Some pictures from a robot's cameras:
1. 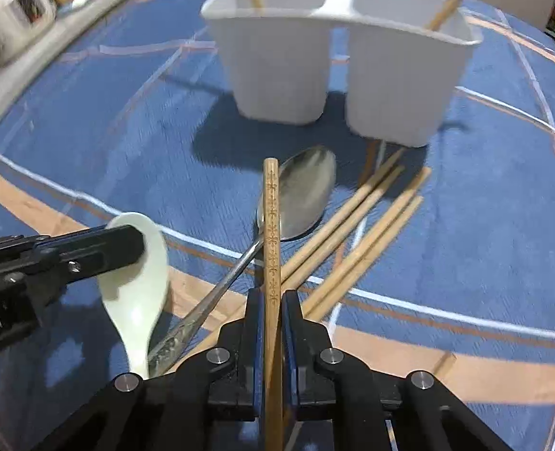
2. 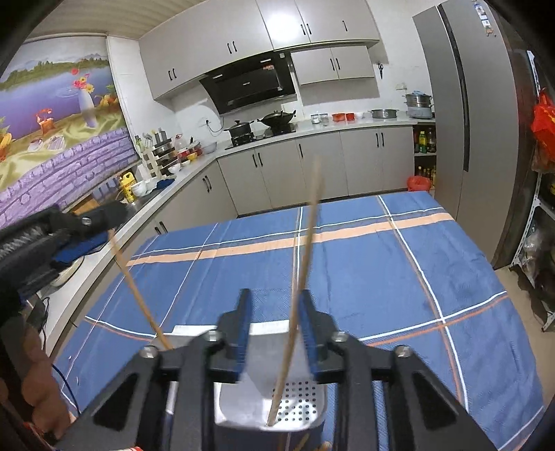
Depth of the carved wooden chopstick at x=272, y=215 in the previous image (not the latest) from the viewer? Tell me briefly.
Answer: Depth: 133 mm.
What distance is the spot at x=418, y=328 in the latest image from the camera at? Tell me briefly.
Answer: Estimated at 189 mm.
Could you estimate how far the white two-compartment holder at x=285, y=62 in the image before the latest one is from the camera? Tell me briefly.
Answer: Roughly 149 mm.
